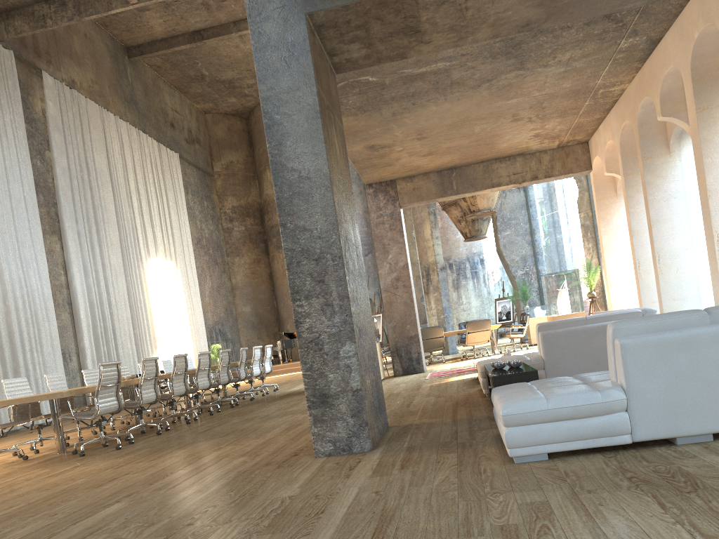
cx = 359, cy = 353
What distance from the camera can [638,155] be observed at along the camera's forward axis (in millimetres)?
8849

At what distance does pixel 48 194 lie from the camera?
1521 cm

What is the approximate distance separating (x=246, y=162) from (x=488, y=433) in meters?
25.6

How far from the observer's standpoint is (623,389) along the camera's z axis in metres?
3.43

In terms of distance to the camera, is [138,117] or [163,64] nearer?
[138,117]

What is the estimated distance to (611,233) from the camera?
38.0 ft

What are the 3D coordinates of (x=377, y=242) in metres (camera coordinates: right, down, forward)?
(0.35, -2.19, 12.22)

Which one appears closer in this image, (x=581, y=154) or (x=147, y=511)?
(x=147, y=511)

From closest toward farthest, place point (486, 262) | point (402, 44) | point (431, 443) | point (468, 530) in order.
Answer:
point (468, 530) < point (431, 443) < point (402, 44) < point (486, 262)

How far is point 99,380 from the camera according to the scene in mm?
7024

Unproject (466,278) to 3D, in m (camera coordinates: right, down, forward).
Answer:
(4.37, -3.05, 25.19)

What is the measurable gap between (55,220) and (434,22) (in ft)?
43.3

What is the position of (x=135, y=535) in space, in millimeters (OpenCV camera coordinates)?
(-1167, 952, 3220)

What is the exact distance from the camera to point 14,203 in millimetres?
13714

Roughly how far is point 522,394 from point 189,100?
995 inches

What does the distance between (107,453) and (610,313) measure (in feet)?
18.8

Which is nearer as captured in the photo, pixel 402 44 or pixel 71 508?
pixel 71 508

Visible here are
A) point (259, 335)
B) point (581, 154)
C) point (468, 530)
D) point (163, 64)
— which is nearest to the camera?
point (468, 530)

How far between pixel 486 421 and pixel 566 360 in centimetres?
192

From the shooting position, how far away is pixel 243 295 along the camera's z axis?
89.0ft

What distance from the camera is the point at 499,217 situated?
59.3 feet

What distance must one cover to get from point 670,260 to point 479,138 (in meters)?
3.64

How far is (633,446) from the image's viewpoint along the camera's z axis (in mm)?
3515
